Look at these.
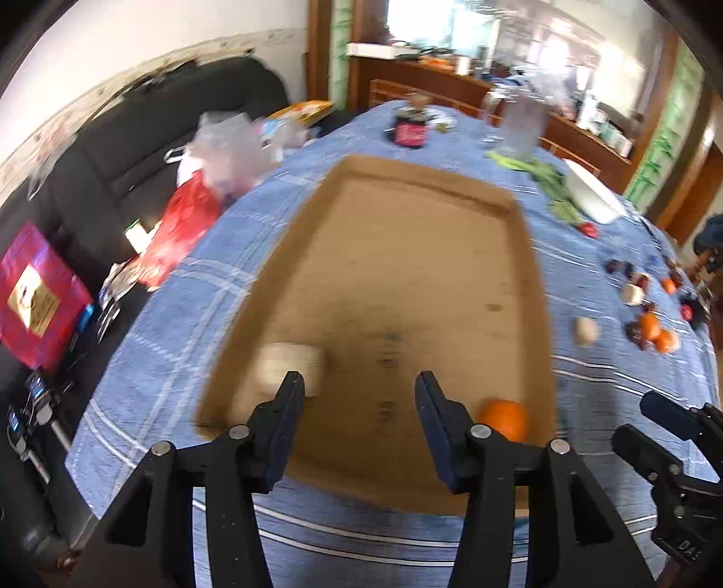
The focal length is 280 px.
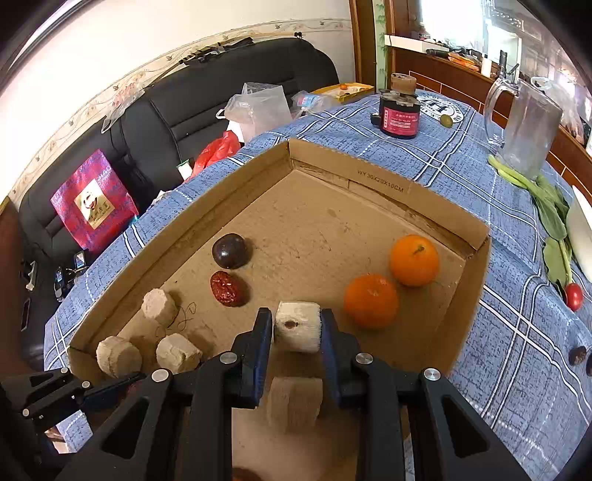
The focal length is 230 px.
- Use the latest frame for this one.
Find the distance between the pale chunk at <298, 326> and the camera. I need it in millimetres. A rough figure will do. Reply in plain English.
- Measured from the camera, the pale chunk at <298, 326> is 110 mm away.
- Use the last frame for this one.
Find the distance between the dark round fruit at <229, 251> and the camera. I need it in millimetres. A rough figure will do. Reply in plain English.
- The dark round fruit at <229, 251> appears at a camera distance of 161 mm.
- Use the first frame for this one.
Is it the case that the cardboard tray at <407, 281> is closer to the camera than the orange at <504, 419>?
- No
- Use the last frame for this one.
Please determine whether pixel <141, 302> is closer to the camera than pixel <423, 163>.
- Yes
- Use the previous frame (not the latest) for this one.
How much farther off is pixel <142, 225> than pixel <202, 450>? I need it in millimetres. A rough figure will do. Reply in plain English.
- Relative to pixel <202, 450>, pixel <142, 225> is further back by 590 mm.
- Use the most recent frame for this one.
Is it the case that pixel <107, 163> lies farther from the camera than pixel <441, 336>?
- Yes
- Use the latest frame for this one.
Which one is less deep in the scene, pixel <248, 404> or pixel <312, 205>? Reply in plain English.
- In the depth comparison of pixel <248, 404> and pixel <312, 205>, the closer one is pixel <248, 404>.
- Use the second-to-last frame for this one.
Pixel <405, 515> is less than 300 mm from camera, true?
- Yes
